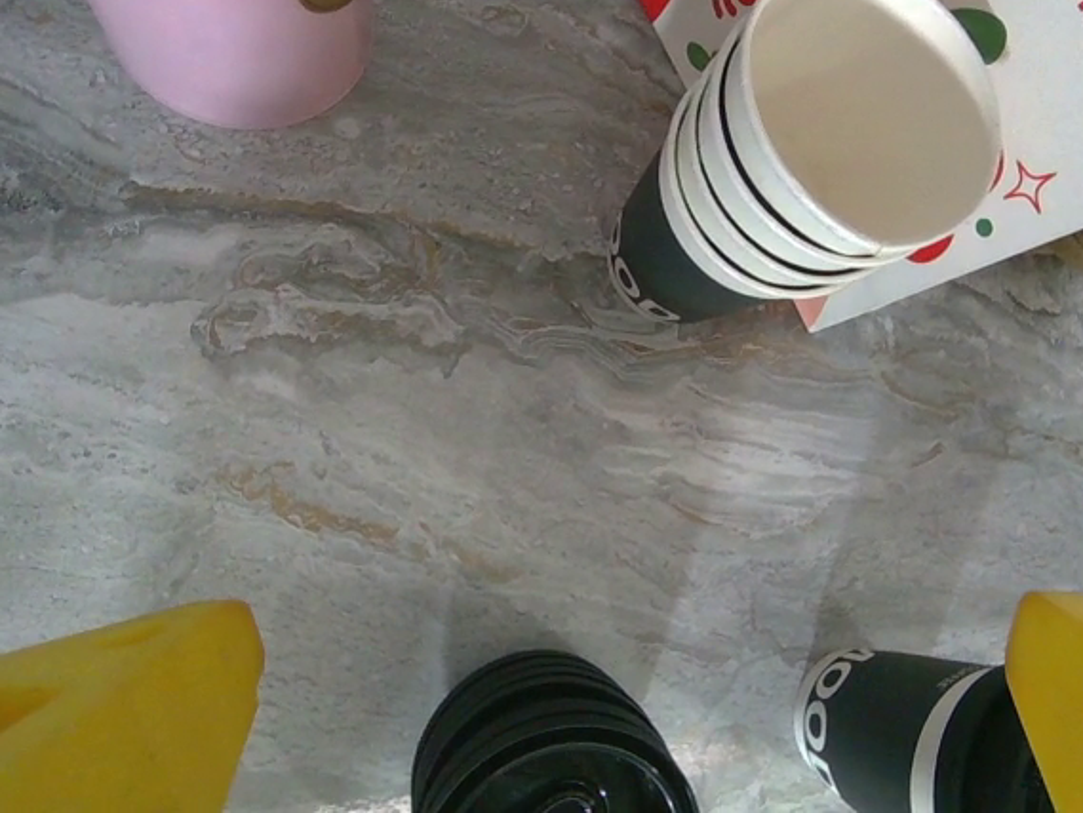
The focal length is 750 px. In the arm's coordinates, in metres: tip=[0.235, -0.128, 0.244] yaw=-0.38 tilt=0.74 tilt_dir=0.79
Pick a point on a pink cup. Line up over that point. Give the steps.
Pink cup: pixel (231, 4)
Going straight down, the gripper lands at: (443, 559)
Gap right in the image ≈ -0.083 m
Gap up in the image ≈ 0.173 m
Image right, in the arm's axes = (cos(yaw), sin(yaw)) = (cos(-0.38), sin(-0.38)) = (0.929, -0.371)
Image up, in the arm's axes = (-sin(yaw), cos(yaw)) = (0.371, 0.929)
Move = gap right × image right + gap up × image up = -0.083 × (0.929, -0.371) + 0.173 × (0.371, 0.929) = (-0.013, 0.192) m
New position = tip + move = (0.235, -0.128) + (-0.013, 0.192) = (0.222, 0.064) m
Distance to move = √((-0.013)² + 0.192²) = 0.192 m
Already lined up (within 0.02 m)? 0.192 ≥ 0.02, so no
